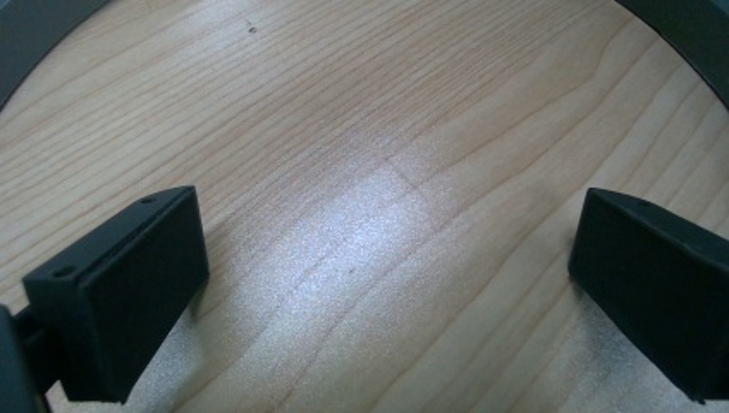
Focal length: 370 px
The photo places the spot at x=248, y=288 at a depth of 9 cm.
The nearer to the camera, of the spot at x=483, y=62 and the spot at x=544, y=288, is the spot at x=544, y=288.
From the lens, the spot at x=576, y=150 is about 11 cm away.
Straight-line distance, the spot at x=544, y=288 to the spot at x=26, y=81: 17 cm.
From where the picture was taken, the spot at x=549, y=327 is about 9 cm away.
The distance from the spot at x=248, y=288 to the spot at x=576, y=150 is 10 cm.
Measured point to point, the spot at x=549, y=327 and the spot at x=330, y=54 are 10 cm apart.
